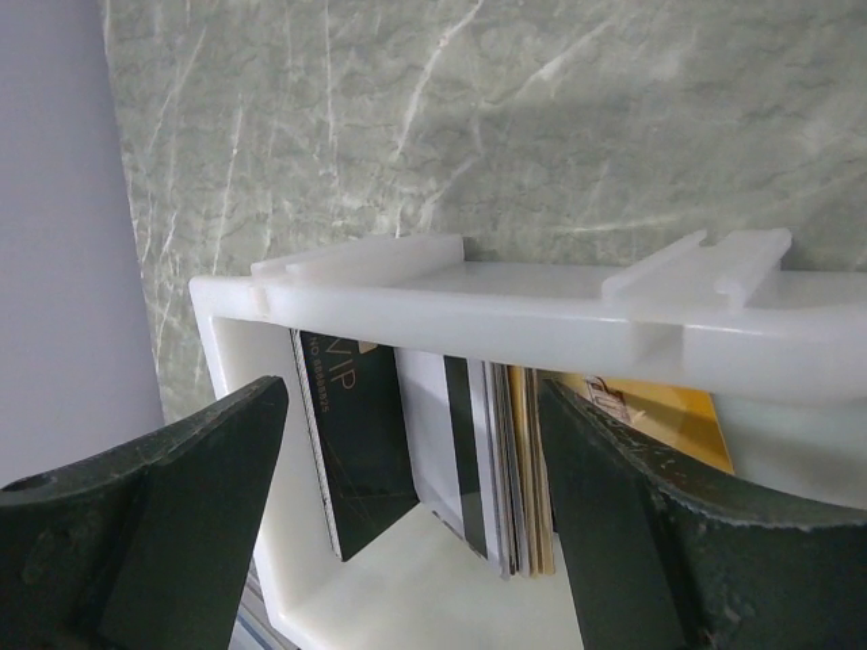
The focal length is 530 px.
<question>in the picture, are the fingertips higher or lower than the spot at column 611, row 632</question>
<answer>higher</answer>
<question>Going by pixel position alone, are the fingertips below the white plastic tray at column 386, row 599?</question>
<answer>no</answer>
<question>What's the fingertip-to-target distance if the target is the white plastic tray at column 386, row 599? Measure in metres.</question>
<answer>0.076</answer>
